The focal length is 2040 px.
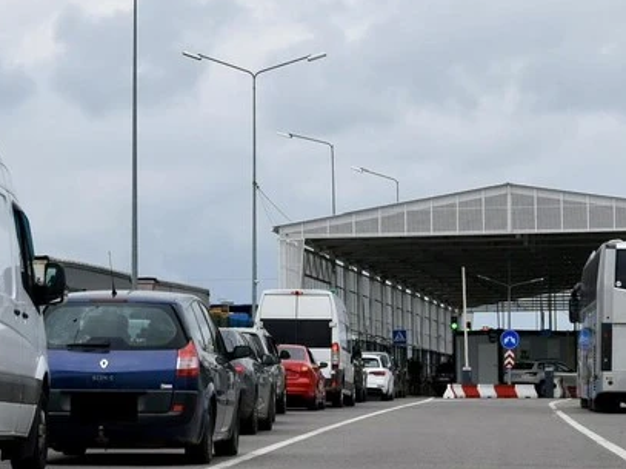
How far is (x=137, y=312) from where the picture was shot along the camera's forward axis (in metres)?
18.1

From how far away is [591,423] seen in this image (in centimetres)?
3196

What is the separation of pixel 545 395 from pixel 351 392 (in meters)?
21.8

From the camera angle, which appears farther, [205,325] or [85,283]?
[85,283]

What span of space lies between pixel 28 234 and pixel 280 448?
6033 millimetres

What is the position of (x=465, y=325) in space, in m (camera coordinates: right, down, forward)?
(5.55, 3.31, 74.59)

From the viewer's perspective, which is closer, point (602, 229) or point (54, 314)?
point (54, 314)

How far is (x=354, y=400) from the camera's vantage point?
173ft

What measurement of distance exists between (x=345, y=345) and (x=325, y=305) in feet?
6.56

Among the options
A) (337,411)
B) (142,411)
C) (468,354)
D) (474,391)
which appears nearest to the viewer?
(142,411)

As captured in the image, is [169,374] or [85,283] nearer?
[169,374]

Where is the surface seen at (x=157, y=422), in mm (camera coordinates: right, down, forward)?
(-1331, 1607, 17549)

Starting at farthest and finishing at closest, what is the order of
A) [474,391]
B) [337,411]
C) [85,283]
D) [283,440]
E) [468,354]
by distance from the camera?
[468,354] > [474,391] > [85,283] > [337,411] > [283,440]

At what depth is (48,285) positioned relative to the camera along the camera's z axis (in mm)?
16206

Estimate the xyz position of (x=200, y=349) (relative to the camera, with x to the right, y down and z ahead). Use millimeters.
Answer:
(-995, 1022, 18148)

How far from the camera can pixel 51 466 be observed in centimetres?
1781

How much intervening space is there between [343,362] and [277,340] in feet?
6.03

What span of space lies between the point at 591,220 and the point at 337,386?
67.7 feet

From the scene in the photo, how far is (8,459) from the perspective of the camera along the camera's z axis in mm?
17231

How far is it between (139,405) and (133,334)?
0.67 metres

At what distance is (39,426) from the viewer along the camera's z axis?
639 inches

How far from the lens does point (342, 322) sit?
49128 mm

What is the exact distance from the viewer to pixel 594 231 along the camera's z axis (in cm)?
6553
